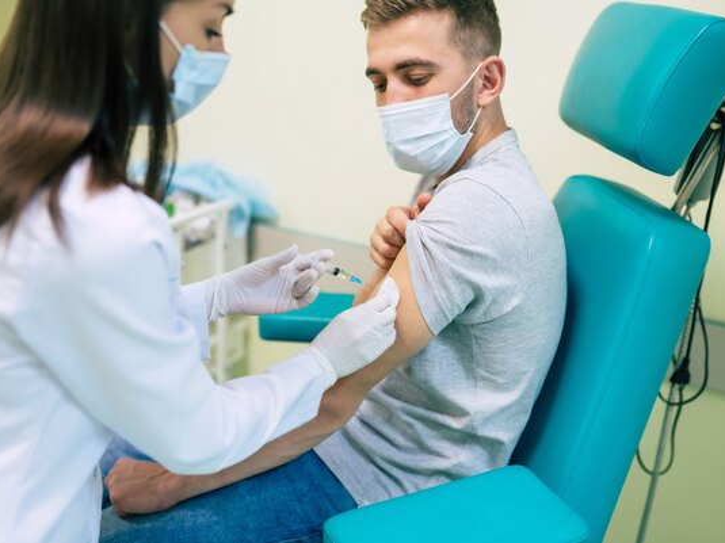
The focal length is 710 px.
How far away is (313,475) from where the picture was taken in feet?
4.25

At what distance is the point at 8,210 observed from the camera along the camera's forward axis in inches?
28.7

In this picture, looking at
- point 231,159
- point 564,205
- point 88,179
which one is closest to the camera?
point 88,179

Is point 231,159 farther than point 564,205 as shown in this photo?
Yes

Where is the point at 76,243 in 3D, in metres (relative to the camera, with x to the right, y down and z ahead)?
(-0.29, -0.03, 0.71)

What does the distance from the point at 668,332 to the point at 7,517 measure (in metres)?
1.01

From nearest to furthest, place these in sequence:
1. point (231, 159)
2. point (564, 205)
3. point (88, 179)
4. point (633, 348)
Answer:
point (88, 179), point (633, 348), point (564, 205), point (231, 159)

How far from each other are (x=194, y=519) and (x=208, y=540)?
53 millimetres

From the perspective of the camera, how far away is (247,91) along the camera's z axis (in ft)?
7.03

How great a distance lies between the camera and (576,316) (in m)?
1.25

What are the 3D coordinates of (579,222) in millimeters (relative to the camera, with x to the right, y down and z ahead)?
(404, -91, 1320)

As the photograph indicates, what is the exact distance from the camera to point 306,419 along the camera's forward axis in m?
1.04

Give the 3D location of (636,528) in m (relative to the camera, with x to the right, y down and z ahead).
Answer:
(0.75, 0.71, 1.95)

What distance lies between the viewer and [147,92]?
0.82m

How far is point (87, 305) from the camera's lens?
28.4 inches

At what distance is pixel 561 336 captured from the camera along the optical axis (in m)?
1.28

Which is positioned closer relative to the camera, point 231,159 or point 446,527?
point 446,527

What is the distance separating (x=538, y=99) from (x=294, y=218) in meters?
0.83

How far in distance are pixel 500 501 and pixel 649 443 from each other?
105 centimetres

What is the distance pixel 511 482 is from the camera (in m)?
1.05

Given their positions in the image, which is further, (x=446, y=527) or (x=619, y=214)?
(x=619, y=214)

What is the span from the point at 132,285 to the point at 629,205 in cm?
87

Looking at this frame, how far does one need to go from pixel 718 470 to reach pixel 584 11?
118cm
